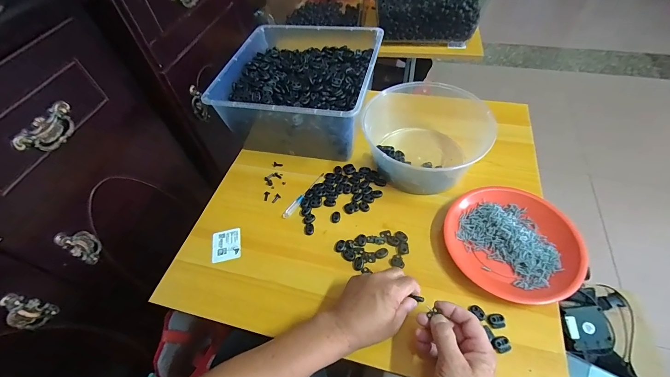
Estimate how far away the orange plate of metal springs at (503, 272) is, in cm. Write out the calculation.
Opposite edges: (445, 247), (586, 248)
Real size: about 21.9 cm
Size in the image = sqrt((586 - 445)^2 + (248 - 247)^2) = 141 px
Focal length: about 310 px
Depth = focal length * real size / size in the image = 310 * 21.9 / 141 = 48.1 cm
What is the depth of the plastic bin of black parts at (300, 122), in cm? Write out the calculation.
Opposite edges: (202, 93), (366, 92)
Real size: about 35.4 cm
Size in the image = sqrt((366 - 202)^2 + (93 - 92)^2) = 164 px
Depth = focal length * real size / size in the image = 310 * 35.4 / 164 = 66.9 cm
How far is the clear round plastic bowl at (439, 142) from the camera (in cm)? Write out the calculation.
Opposite edges: (362, 129), (497, 129)
Real size: about 25.4 cm
Size in the image = 497 - 362 = 135 px
Depth = focal length * real size / size in the image = 310 * 25.4 / 135 = 58.3 cm
